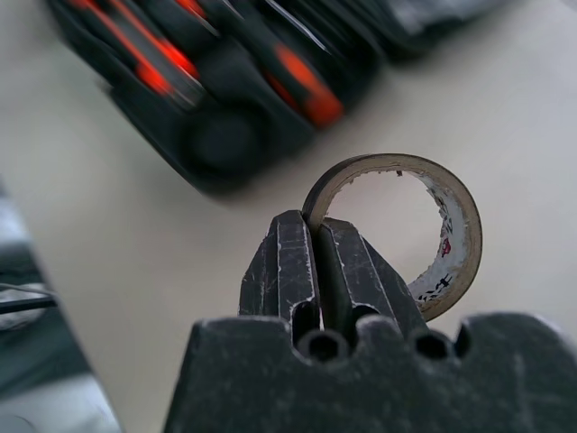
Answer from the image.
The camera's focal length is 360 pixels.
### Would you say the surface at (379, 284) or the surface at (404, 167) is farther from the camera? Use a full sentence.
Of the surface at (379, 284) and the surface at (404, 167), the more distant from the viewpoint is the surface at (404, 167).

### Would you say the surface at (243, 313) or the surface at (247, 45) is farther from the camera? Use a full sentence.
Of the surface at (243, 313) and the surface at (247, 45), the more distant from the viewpoint is the surface at (247, 45).

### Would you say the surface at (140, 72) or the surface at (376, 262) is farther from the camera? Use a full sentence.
Of the surface at (140, 72) and the surface at (376, 262), the more distant from the viewpoint is the surface at (140, 72).

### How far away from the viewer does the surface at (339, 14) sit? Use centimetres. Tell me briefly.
The camera depth at the surface at (339, 14) is 21.8 cm.

